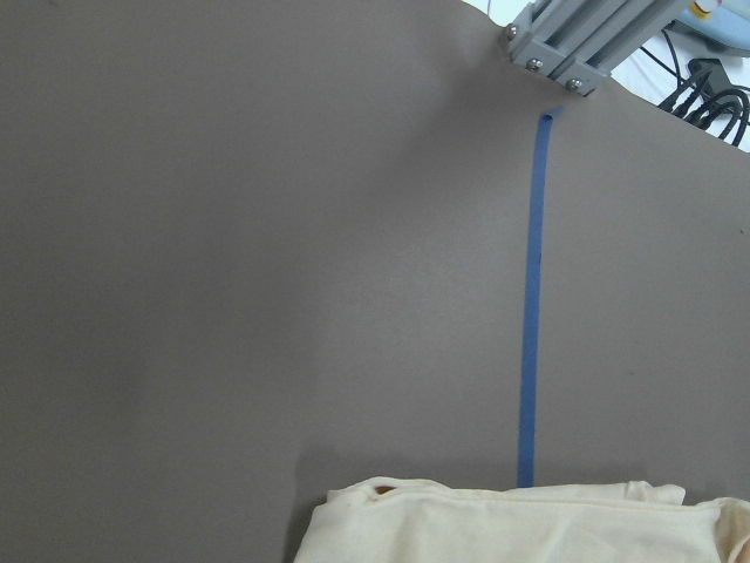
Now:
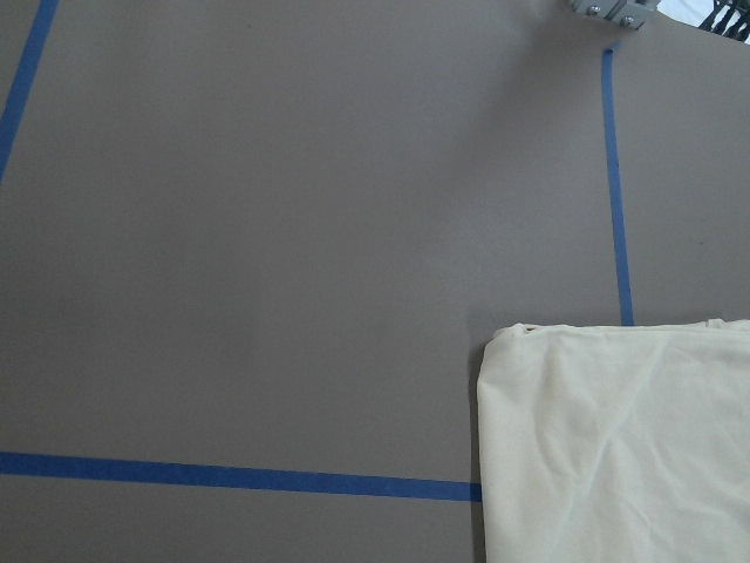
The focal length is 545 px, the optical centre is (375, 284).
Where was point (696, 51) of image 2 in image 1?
[653, 134]
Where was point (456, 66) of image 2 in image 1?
[344, 105]
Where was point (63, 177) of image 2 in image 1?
out of view
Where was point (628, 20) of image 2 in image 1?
[576, 84]
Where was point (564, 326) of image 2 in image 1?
[432, 488]
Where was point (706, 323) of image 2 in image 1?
[625, 486]
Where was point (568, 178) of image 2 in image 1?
[472, 275]
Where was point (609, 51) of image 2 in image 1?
[549, 117]
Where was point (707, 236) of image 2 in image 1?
[639, 369]
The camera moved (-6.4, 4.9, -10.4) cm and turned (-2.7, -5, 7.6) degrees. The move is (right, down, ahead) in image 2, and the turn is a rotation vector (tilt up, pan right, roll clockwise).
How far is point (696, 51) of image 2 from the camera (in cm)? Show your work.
Same point in image 1: (653, 134)
Lens distortion: small
Without the rotation = (653, 134) rotated by (2.7, 5, -7.6) degrees = (695, 56)
Parallax in y = 56 - 51 = 5 px, too small to triangulate
Estimated depth ≈ 47.2 cm
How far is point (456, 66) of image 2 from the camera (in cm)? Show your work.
Same point in image 1: (344, 105)
Lens distortion: small
Without the rotation = (344, 105) rotated by (2.7, 5, -7.6) degrees = (366, 79)
Parallax in x = 366 - 456 = -90 px
Pixels from centre = 366 - 375 = -9 px
Depth = (focal length · move right - pixels from centre · move ahead) / parallax = (545 · (-6.4) - (-9) · (-10.4)) / (-90) = (-3488 - 93.6) / (-90) = -3581.6 / (-90) = 39.8 cm
